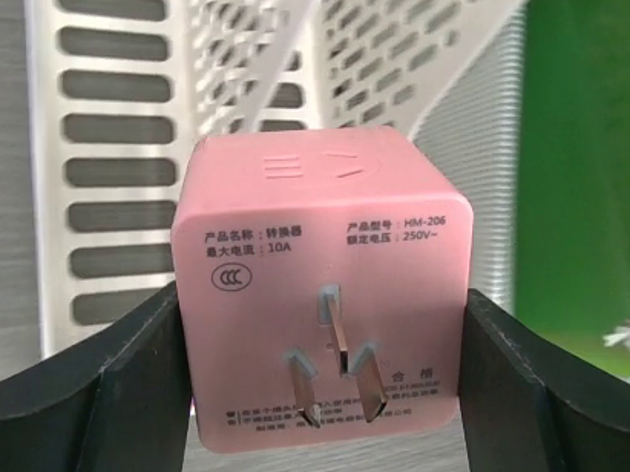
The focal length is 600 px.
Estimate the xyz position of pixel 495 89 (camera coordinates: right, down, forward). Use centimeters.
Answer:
(7.3, -5.9, 23.9)

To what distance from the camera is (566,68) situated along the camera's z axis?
0.226 m

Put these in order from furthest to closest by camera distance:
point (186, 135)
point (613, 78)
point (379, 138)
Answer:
point (186, 135), point (613, 78), point (379, 138)

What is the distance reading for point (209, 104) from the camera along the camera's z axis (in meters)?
0.314

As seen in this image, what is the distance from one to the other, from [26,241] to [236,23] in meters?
0.151

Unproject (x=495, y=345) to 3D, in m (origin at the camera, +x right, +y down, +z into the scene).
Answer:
(0.032, 0.020, 0.106)

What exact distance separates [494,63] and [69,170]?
21.8 cm

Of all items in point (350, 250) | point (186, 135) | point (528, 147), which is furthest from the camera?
point (186, 135)

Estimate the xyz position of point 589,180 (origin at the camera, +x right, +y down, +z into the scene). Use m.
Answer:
(0.104, -0.021, 0.221)

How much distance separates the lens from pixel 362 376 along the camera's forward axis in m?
0.126

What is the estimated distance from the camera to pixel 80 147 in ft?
1.046

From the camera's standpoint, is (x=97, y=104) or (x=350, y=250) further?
(x=97, y=104)

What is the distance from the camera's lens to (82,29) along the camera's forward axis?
1.067 feet

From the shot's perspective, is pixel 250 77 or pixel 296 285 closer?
pixel 296 285

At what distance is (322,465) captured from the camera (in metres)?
0.357

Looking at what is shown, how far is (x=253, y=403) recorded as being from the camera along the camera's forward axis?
129 millimetres

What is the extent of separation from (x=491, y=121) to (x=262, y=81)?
9.4cm

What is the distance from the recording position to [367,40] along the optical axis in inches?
12.64

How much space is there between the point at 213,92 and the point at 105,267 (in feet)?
0.351

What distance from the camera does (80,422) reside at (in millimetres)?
78

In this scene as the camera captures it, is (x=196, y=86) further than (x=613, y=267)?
Yes

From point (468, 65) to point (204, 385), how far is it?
0.590 ft

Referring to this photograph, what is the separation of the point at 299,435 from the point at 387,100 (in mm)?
209
